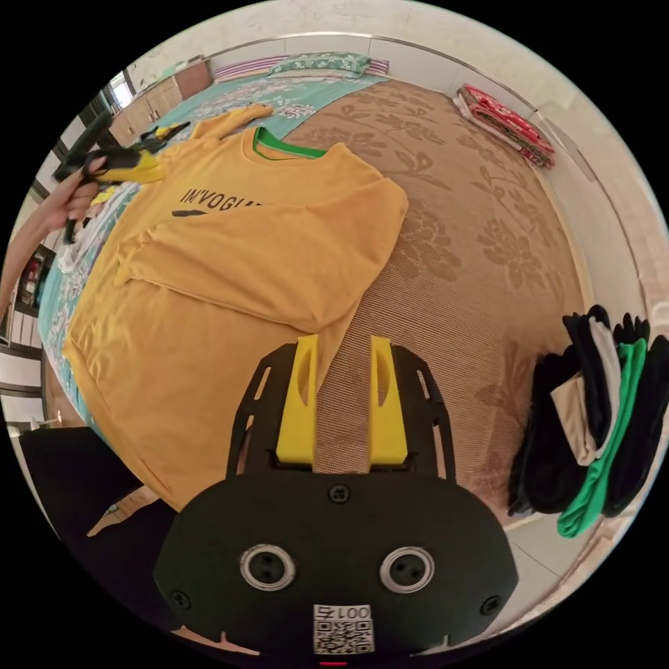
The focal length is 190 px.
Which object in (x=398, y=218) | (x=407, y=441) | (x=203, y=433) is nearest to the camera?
(x=407, y=441)

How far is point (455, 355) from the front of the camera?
0.230 m

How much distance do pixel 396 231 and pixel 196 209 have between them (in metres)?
0.322

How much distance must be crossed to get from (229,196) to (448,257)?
35.7 cm

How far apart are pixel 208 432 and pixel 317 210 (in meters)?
0.318

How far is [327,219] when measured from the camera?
0.235 meters

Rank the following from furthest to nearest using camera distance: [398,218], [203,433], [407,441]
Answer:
[398,218] → [203,433] → [407,441]

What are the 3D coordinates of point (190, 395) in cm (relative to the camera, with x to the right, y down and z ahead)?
(-17.3, 6.4, 18.9)

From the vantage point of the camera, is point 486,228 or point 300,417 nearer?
point 300,417

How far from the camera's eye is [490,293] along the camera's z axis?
24.6 cm

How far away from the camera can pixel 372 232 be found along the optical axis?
0.771ft

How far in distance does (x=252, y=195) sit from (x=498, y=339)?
438 mm

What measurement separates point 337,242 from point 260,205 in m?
0.136

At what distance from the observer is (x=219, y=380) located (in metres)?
0.196

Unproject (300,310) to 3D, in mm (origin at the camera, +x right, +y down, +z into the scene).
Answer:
(-41, -34, 215)

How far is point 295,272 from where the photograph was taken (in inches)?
8.65

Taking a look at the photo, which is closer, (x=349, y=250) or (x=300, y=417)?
(x=300, y=417)

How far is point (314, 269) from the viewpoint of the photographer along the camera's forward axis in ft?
0.727

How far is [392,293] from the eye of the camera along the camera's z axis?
0.237m

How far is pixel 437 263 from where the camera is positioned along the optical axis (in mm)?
247

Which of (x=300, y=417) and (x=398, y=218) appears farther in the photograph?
(x=398, y=218)

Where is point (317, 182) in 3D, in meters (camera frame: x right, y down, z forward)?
(-0.030, -0.255, 0.254)

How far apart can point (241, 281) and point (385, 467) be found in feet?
0.769
